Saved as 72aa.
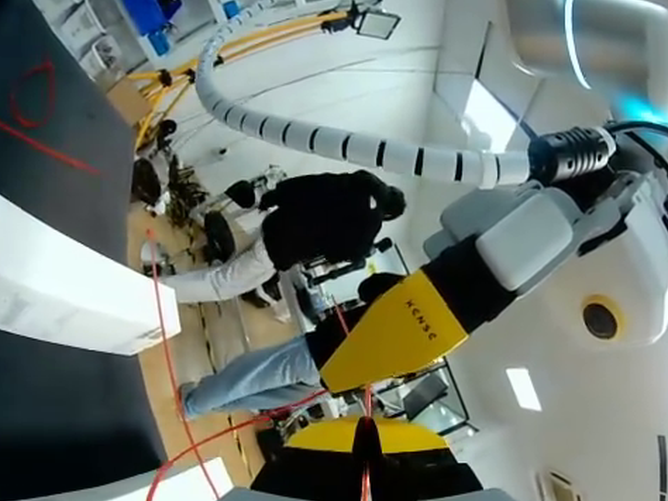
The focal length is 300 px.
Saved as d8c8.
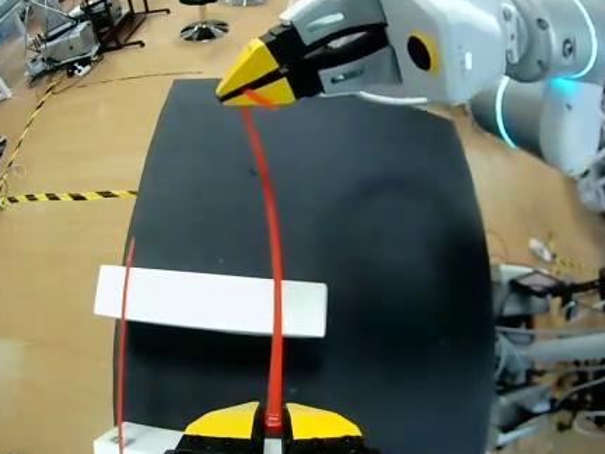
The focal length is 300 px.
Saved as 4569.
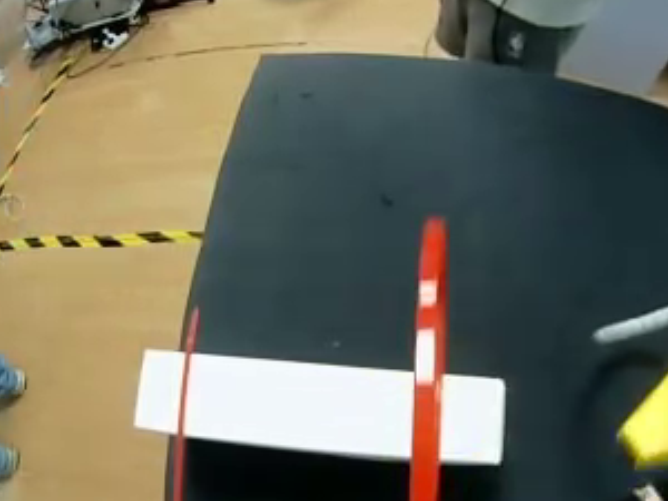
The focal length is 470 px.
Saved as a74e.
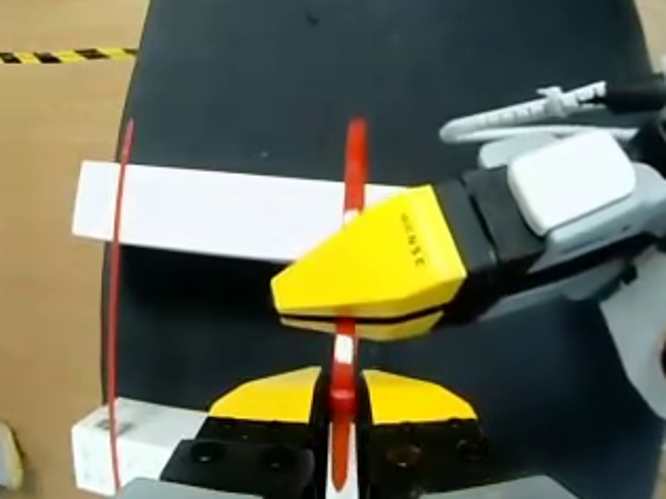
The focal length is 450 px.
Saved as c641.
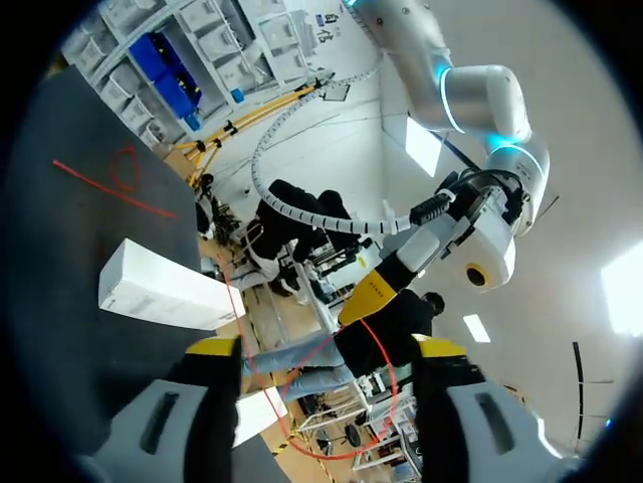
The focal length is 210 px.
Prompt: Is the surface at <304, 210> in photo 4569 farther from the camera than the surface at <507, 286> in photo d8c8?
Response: Nope

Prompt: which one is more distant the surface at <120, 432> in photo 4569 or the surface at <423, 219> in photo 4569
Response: surface at <120, 432> in photo 4569

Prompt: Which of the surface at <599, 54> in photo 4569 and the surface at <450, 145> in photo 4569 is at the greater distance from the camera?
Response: surface at <599, 54> in photo 4569

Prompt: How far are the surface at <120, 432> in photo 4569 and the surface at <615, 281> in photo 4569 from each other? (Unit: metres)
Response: 1.28

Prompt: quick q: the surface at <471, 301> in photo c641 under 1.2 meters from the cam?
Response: Nope

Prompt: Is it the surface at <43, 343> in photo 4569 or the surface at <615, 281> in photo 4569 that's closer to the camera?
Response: surface at <615, 281> in photo 4569

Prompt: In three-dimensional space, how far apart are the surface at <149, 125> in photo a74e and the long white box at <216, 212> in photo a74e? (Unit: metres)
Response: 0.18

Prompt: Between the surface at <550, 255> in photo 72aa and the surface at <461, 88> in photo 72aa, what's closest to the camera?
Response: surface at <550, 255> in photo 72aa

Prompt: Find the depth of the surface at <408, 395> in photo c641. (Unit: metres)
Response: 3.43

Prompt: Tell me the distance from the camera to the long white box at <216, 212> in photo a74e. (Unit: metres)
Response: 0.33

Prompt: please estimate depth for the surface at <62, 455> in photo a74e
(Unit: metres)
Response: 1.13

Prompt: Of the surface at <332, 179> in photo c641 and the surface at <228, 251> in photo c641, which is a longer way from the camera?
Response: surface at <332, 179> in photo c641

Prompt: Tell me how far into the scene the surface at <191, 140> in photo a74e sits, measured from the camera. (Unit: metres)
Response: 0.44

